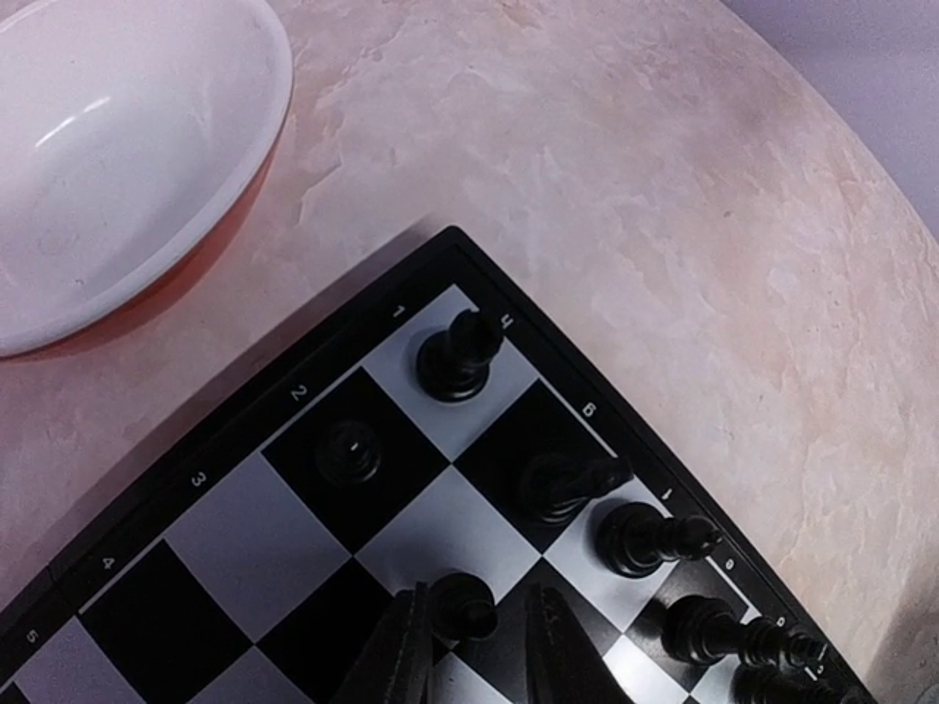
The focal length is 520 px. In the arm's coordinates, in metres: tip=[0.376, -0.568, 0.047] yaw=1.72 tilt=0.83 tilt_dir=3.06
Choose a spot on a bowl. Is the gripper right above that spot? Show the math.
Bowl: pixel (144, 109)
Spot straight below the gripper: (462, 600)
Offset right in the picture ≈ -0.102 m
Offset up in the picture ≈ 0.133 m
Picture right, in the arm's axes = (cos(yaw), sin(yaw)) = (cos(1.72), sin(1.72)) = (-0.149, 0.989)
Picture up, in the arm's axes = (-sin(yaw), cos(yaw)) = (-0.989, -0.149)
Move = offset right × picture right + offset up × picture up = -0.102 × (-0.149, 0.989) + 0.133 × (-0.989, -0.149) = (-0.116, -0.121) m
Target = tip + move = (0.376, -0.568) + (-0.116, -0.121) = (0.260, -0.689) m
Distance to move = √((-0.116)² + (-0.121)²) = 0.168 m
Lined up (within 0.02 m)? 0.168 ≥ 0.02, so no
